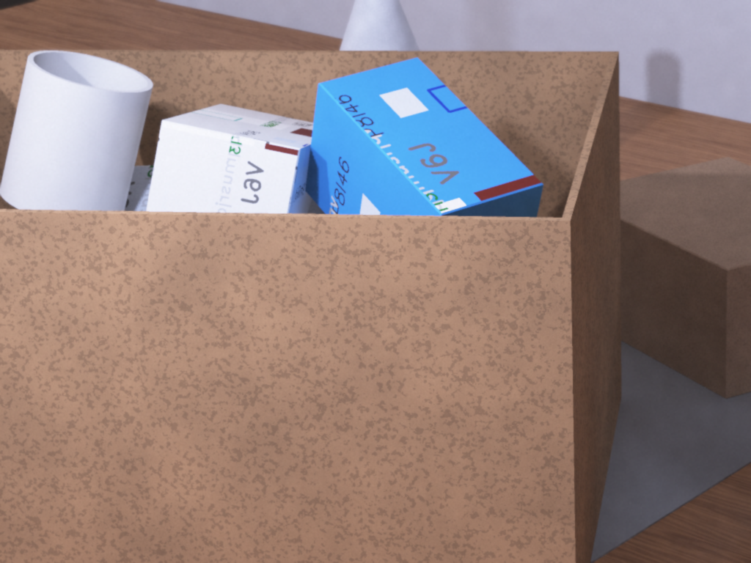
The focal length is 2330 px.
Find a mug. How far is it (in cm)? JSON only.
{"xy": [75, 133], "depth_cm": 128.4}
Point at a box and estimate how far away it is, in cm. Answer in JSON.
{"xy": [690, 271], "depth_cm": 143.4}
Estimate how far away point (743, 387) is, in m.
1.432
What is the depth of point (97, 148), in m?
1.290
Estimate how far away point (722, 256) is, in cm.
142.0
